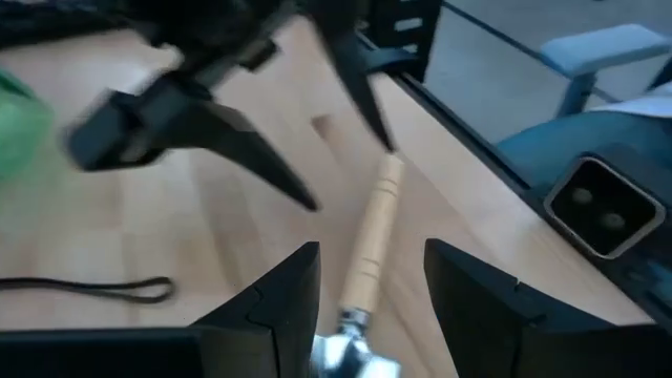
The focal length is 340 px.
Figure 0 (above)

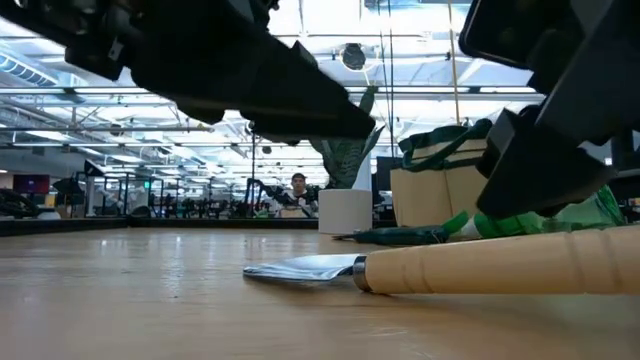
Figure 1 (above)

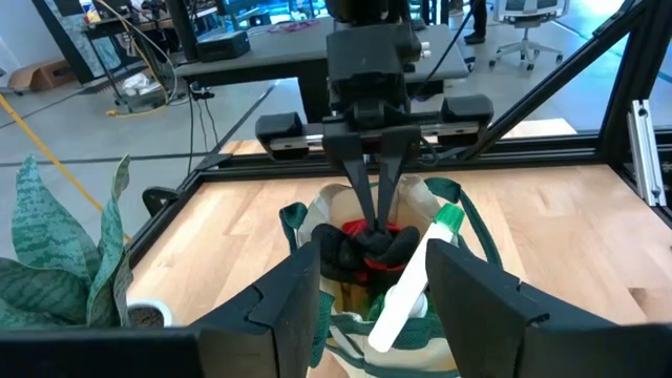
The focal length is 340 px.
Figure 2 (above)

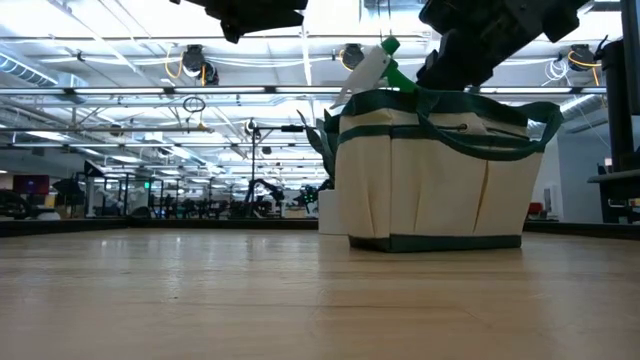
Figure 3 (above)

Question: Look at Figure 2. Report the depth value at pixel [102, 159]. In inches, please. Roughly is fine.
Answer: The range from the camera to pixel [102, 159] is 119 in.

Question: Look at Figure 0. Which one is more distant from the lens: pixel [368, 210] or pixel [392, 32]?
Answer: From the camera's viewpoint, the farther of pixel [368, 210] and pixel [392, 32] is pixel [392, 32].

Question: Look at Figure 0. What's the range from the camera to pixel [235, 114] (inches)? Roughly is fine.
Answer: The camera is separated from pixel [235, 114] by 7 in.

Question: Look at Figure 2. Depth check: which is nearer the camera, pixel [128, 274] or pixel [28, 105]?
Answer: Between pixel [128, 274] and pixel [28, 105], the one that comes first in depth is pixel [128, 274].

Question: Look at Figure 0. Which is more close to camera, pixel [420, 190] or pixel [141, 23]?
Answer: Weighing pixel [420, 190] against pixel [141, 23] for camera distance, the nearer is pixel [141, 23].

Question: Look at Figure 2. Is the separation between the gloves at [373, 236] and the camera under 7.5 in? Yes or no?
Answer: no

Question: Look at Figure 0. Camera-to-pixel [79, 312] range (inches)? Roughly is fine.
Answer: The range from the camera to pixel [79, 312] is 7 in.

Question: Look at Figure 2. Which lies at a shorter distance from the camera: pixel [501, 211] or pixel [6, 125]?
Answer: Comparing how far pixel [501, 211] and pixel [6, 125] are from the camera, the nearer is pixel [501, 211].

